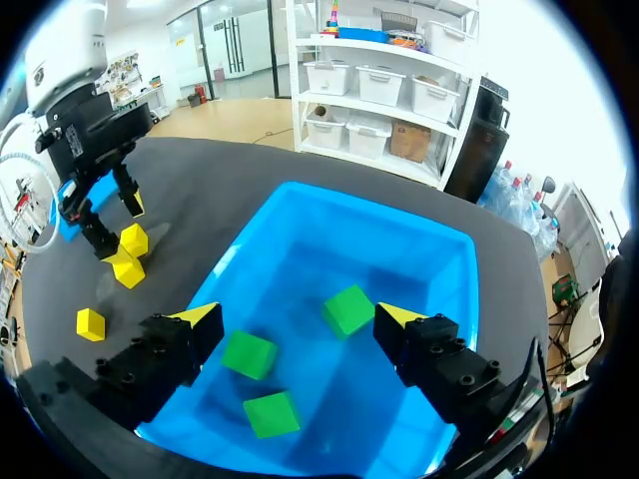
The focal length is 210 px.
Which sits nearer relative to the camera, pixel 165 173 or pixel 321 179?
pixel 321 179

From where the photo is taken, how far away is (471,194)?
46.54 inches

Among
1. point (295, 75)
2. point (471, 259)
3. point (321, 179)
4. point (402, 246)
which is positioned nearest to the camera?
point (471, 259)

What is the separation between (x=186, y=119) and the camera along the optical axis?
2.633m

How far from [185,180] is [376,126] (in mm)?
1252

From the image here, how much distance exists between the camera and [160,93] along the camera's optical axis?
8.810ft

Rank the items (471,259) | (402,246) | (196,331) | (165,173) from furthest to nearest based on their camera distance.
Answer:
(165,173) → (402,246) → (471,259) → (196,331)

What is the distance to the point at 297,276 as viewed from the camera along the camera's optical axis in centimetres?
19.3

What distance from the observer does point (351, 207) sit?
16.1 centimetres

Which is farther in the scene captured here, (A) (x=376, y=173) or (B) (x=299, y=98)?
(B) (x=299, y=98)

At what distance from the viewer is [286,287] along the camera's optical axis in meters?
0.187

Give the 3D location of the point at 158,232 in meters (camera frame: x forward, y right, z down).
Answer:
(0.240, -0.206, -0.002)

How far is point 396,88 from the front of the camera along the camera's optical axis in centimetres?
92.6

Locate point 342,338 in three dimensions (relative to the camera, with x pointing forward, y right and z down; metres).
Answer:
(0.149, 0.028, 0.083)

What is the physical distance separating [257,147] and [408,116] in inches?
42.15

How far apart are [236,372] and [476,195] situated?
170.6 centimetres

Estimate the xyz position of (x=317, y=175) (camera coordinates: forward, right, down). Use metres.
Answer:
(0.299, 0.014, -0.084)

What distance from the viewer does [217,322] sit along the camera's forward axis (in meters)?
0.093

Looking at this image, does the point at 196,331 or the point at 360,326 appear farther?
the point at 360,326

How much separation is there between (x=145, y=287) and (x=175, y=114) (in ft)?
14.178

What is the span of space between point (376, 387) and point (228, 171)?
1.135ft

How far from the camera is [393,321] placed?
0.084 m

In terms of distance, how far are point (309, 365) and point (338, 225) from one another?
12.0 centimetres
